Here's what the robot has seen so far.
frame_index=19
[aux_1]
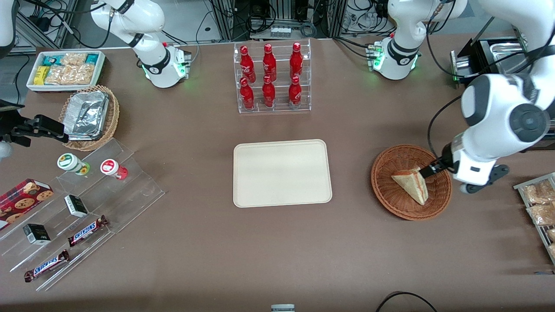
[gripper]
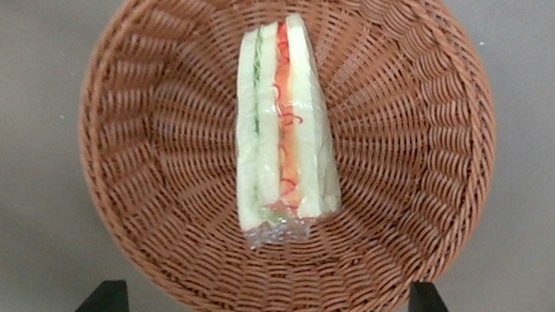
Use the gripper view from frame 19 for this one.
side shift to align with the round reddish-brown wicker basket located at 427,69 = 9.9 centimeters right
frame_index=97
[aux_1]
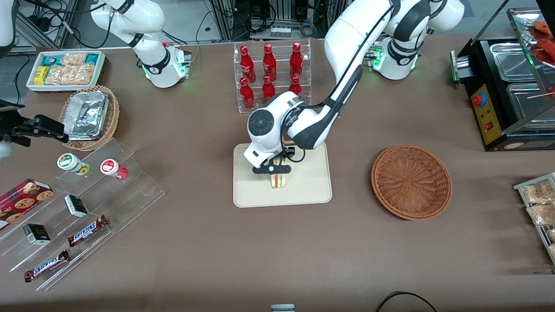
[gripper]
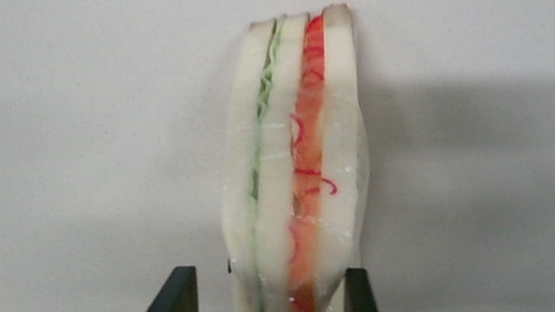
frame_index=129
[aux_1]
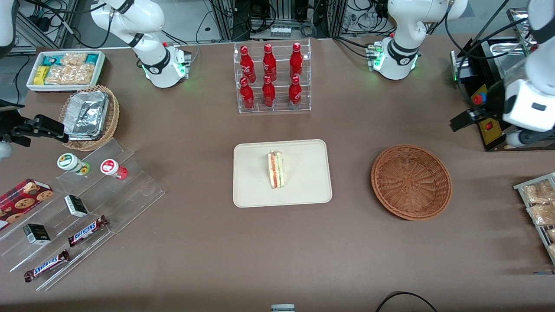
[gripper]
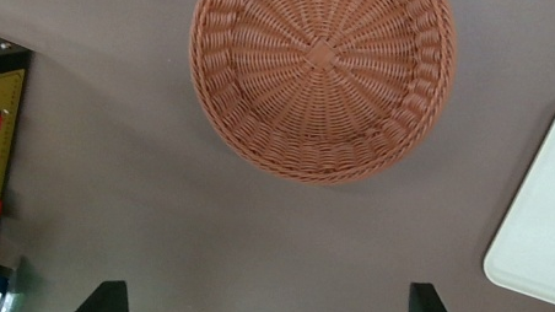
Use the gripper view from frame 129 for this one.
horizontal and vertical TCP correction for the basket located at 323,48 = 3.3 centimeters right / 8.8 centimeters up
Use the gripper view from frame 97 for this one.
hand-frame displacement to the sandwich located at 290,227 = 0.6 centimeters right / 2.4 centimeters up / 0.5 centimeters back
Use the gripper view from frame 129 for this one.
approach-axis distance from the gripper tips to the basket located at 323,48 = 41.7 centimeters
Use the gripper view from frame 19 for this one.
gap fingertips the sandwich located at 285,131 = 13.1 centimeters
